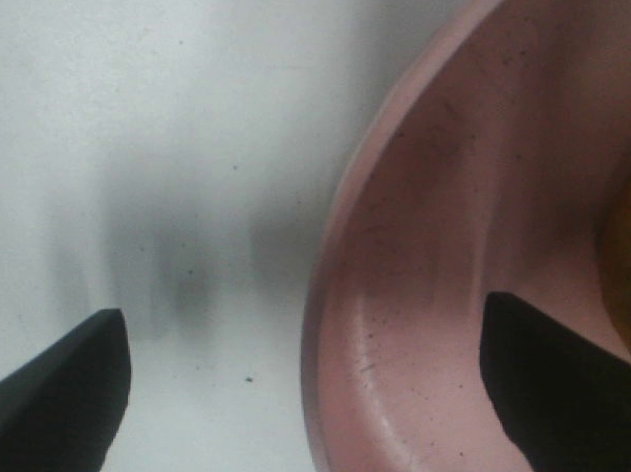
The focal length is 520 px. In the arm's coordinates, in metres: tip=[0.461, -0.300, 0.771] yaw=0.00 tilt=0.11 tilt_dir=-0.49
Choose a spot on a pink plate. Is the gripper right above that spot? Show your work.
Pink plate: pixel (432, 284)
Going straight down, the gripper lands at: (289, 292)
Gap right in the image: about 0.035 m
Gap up in the image: about 0.007 m
Image right, in the arm's axes = (cos(yaw), sin(yaw)) = (cos(0.00), sin(0.00)) = (1.000, 0.000)
Image up, in the arm's axes = (-sin(yaw), cos(yaw)) = (0.000, 1.000)
Move = gap right * image right + gap up * image up = 0.035 * (1.000, 0.000) + 0.007 * (0.000, 1.000) = (0.035, 0.007) m
Target = tip + move = (0.461, -0.300) + (0.035, 0.007) = (0.496, -0.293) m
Length of the move = sqrt(0.035^2 + 0.007^2) = 0.036 m
Lined up (within 0.02 m)? 0.036 >= 0.02, so no
